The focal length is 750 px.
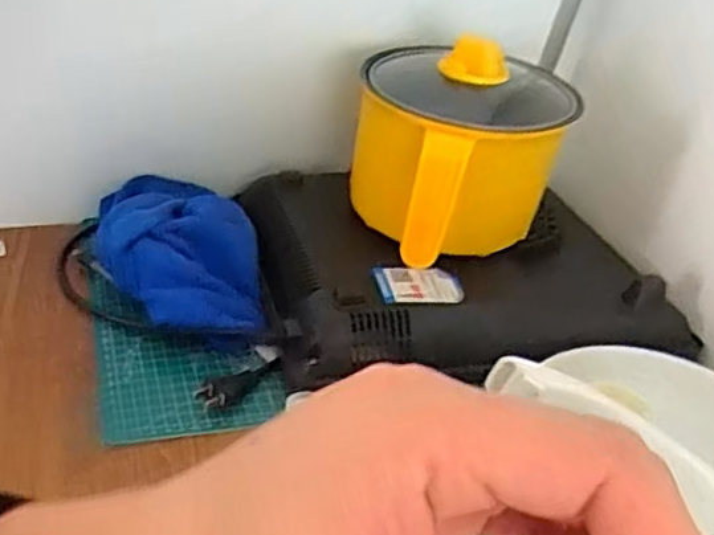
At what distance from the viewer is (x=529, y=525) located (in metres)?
0.213

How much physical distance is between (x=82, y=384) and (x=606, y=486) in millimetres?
475

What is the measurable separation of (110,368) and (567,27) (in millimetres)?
531

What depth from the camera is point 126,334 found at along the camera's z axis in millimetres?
589

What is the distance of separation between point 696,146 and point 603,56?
0.580ft

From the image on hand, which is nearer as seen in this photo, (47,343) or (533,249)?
(47,343)

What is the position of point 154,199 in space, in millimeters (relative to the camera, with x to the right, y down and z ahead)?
(-182, -61, 653)

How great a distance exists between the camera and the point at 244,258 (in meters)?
0.614

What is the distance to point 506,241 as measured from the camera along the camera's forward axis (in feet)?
2.091

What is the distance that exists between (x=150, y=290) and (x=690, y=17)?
0.557 meters

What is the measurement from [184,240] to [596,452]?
49.4cm

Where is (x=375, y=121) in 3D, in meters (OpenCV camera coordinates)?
(0.012, -0.116, 0.608)

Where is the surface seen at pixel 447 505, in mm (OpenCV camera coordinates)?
(17, 48, 159)

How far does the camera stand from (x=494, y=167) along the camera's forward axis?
0.577 meters

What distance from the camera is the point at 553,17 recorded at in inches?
29.48

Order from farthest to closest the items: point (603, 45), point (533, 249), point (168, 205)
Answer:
point (603, 45)
point (533, 249)
point (168, 205)

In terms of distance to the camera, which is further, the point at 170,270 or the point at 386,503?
the point at 170,270

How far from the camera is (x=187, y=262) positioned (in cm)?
60.0

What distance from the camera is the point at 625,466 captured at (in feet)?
0.502

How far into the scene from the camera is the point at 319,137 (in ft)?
2.793

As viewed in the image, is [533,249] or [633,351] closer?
[633,351]

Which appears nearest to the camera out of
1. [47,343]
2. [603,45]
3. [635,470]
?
[635,470]
